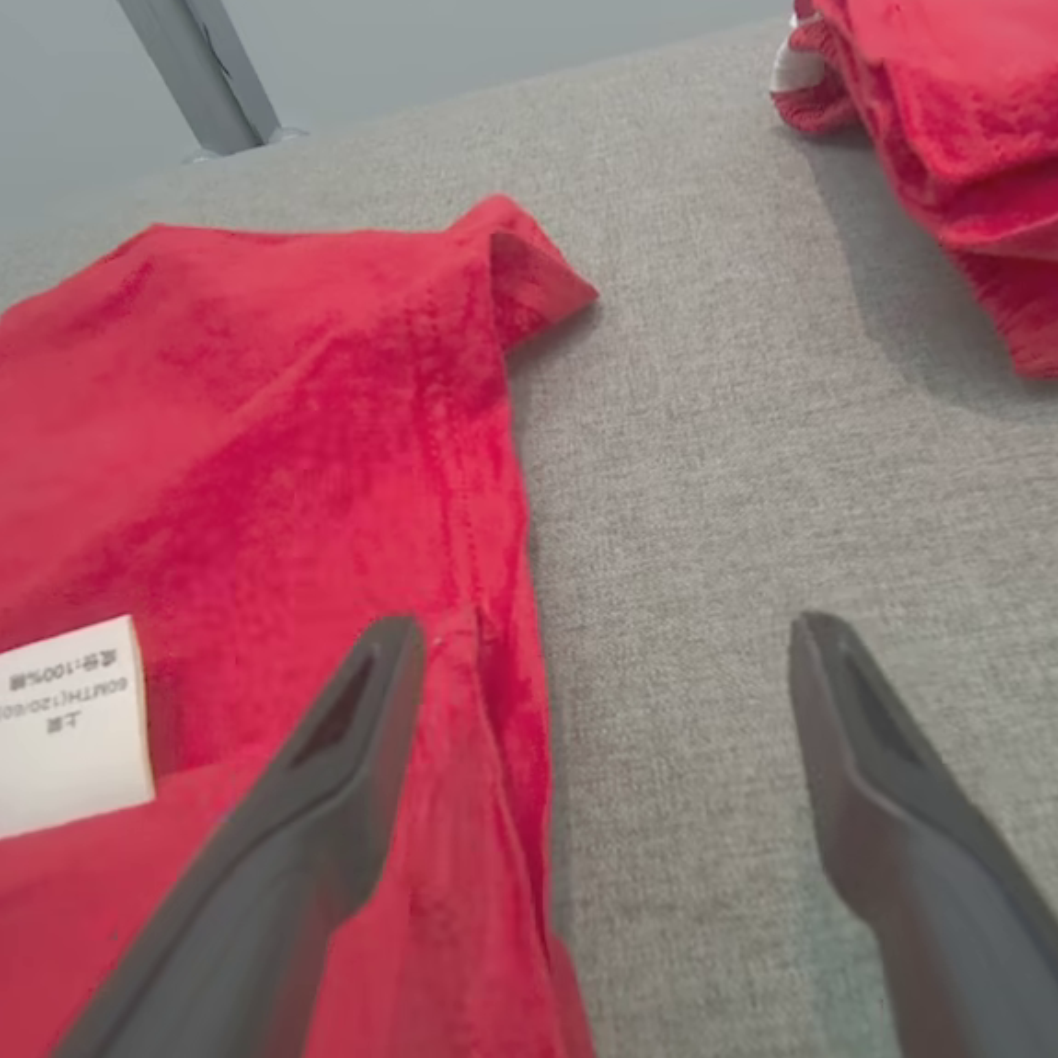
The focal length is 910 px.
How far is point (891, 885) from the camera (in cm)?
7.4
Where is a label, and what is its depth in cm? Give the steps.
Pixel: (69, 771)
Endpoints: (41, 640), (82, 818)
Apparent size = √((82 − 41)² + (818 − 640)²) = 183 px
Real size ≈ 3.0 cm
Depth = focal length × real size / apparent size = 910 × 3.0 / 183 = 14.9 cm
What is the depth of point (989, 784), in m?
0.128
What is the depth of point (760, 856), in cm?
12.8
